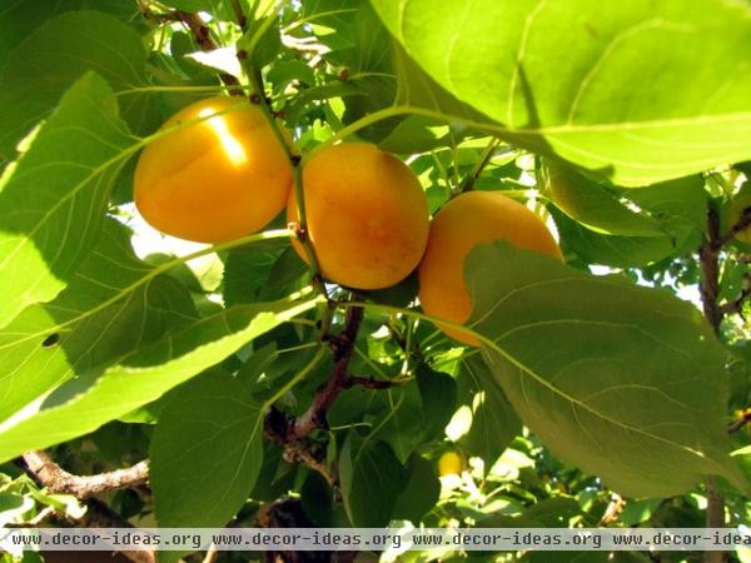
required jaw opening for the apricot located at column 213, row 173:
45mm
bigger of the cluster of apricot located at column 341, row 205 and the large green leaf located at column 603, row 370:
the cluster of apricot
the large green leaf located at column 603, row 370 z-depth:
324mm
